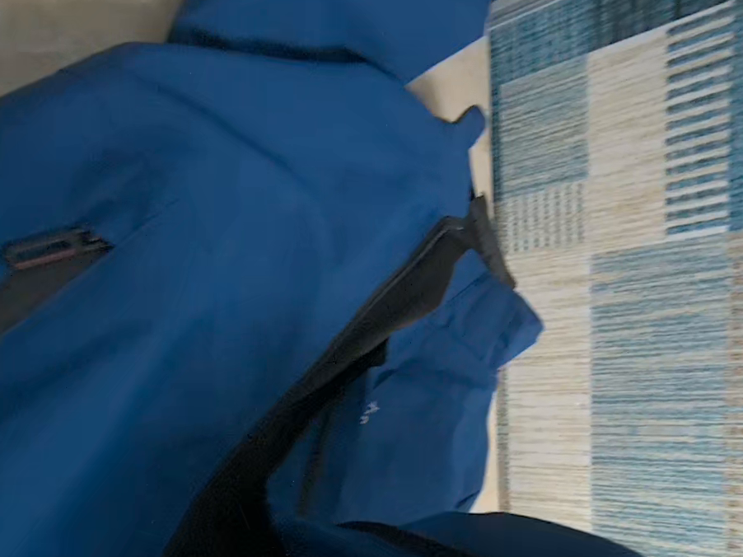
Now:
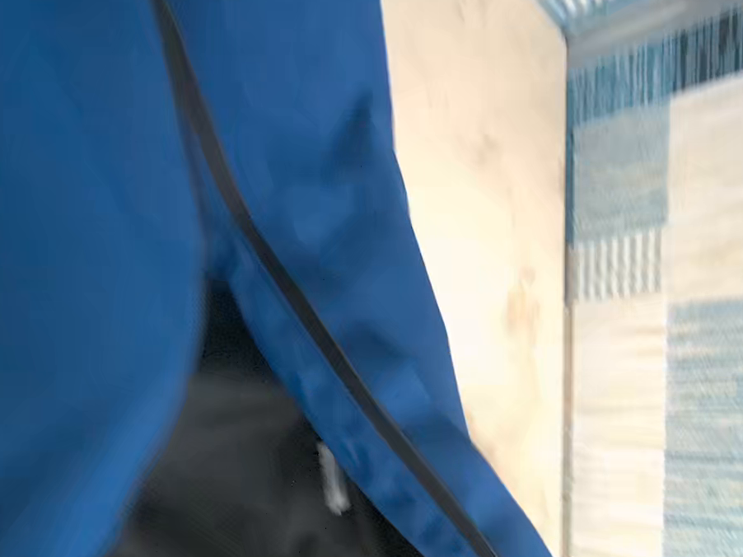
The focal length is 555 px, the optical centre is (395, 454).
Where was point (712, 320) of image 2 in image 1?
[630, 268]
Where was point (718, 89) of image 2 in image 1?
[631, 45]
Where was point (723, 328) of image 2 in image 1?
[640, 275]
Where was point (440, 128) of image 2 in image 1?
hidden
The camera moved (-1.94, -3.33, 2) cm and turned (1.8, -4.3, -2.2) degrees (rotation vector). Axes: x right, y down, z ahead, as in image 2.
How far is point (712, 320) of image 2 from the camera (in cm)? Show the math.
Match in image 1: (630, 268)
Lens distortion: small, but non-square pixels can throw off triangulation
Estimated depth ≈ 61.6 cm
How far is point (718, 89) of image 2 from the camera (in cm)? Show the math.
Match in image 1: (631, 45)
Lens distortion: small, but non-square pixels can throw off triangulation
Estimated depth ≈ 59.9 cm
